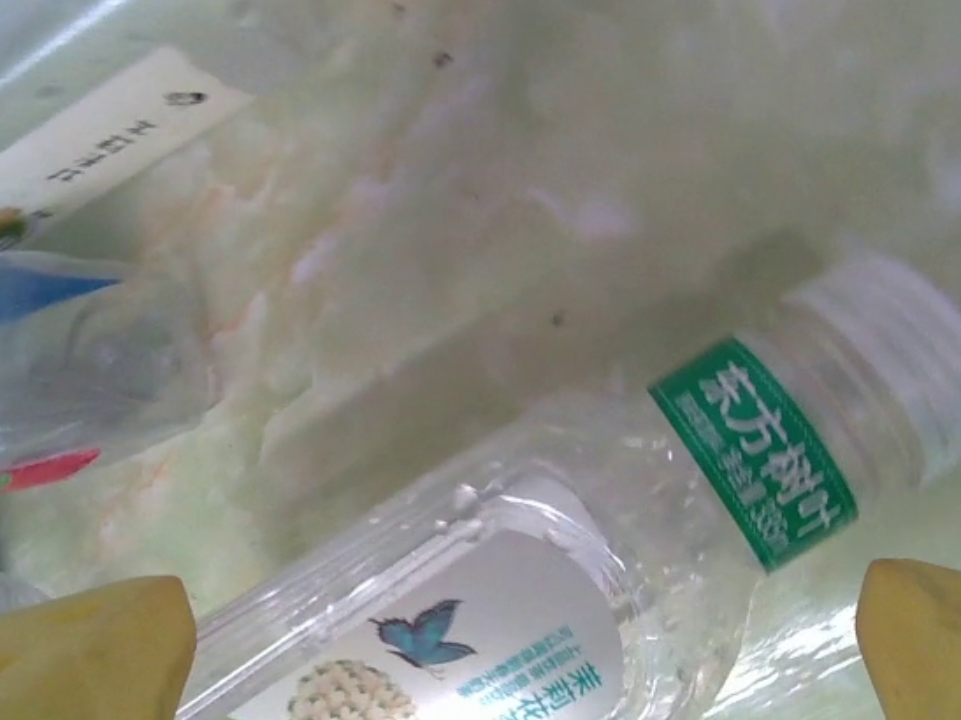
> If the white cap at (902, 325) were nudged slightly leftward in the image, would it get farther sideways from the frosted white-capped bottle at (543, 599)?
a. no
b. yes
a
> If the arm swaps the places of the frosted white-capped bottle at (543, 599) and the white cap at (902, 325), which way does the frosted white-capped bottle at (543, 599) travel in the image, right or left?
a. right
b. left
a
